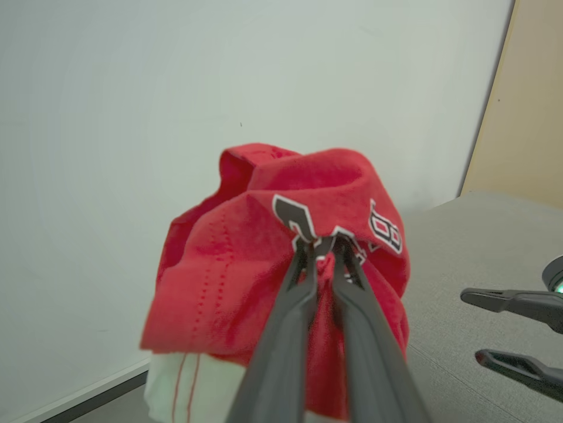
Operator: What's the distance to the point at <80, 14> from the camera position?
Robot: 461 mm
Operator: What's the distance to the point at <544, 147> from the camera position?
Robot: 1092 mm
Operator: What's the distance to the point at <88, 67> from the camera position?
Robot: 488 mm
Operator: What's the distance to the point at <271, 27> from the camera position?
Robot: 640 mm
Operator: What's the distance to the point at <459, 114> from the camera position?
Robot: 1278 mm
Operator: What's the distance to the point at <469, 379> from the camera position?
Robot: 380 mm
